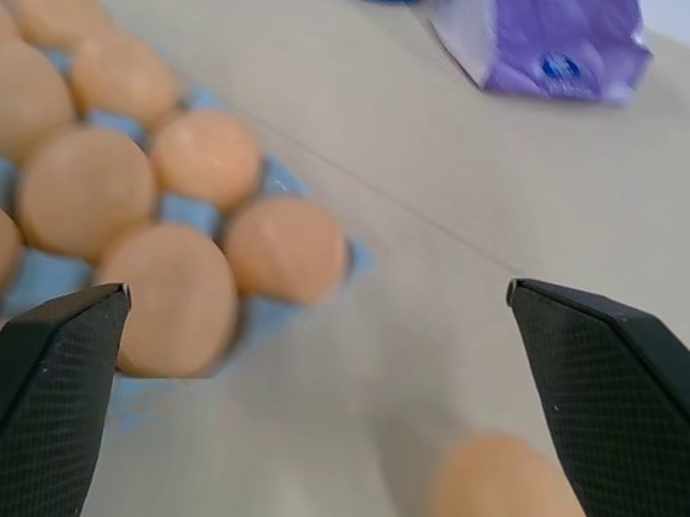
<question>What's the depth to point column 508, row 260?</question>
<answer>255 millimeters</answer>
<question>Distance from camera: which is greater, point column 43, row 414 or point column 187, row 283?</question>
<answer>point column 187, row 283</answer>
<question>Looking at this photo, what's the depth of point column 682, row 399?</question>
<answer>65 millimeters</answer>
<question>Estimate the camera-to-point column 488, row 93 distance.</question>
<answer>363 millimeters</answer>
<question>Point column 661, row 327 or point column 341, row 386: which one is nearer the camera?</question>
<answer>point column 661, row 327</answer>
